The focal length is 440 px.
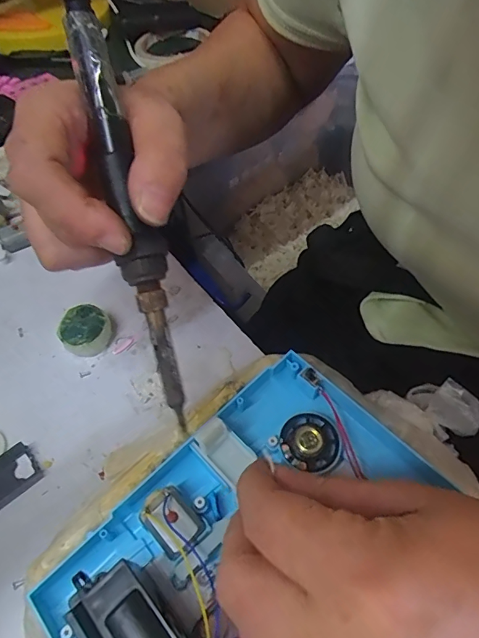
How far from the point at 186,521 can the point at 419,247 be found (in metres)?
0.18

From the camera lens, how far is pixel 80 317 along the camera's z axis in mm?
292

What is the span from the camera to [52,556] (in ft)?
0.65

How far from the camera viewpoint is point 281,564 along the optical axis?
0.14m

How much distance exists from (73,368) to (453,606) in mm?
241

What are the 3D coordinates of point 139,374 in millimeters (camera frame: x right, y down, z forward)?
(-65, 36, 287)

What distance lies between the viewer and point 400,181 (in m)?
0.23

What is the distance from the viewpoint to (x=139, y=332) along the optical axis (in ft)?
1.00

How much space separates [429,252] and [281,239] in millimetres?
794

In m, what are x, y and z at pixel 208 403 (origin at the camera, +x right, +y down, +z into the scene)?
(-0.016, 0.044, 0.230)

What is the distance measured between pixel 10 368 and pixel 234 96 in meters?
0.24

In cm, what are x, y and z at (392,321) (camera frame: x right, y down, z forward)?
(11.5, 0.1, 33.5)

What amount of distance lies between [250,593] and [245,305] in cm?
63.1

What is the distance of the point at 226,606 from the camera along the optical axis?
0.15 meters

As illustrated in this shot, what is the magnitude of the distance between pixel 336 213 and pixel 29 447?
0.94 metres

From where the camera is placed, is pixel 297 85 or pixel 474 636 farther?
pixel 297 85

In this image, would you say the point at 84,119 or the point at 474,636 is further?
the point at 84,119

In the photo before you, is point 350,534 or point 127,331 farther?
point 127,331

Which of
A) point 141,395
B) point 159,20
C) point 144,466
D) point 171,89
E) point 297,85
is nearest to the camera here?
point 144,466

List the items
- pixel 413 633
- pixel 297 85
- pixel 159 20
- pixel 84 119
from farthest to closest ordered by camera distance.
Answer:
pixel 159 20, pixel 297 85, pixel 84 119, pixel 413 633

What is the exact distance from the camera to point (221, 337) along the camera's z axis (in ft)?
0.99

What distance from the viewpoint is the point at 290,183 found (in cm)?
107.7

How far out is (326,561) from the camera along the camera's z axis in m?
0.13
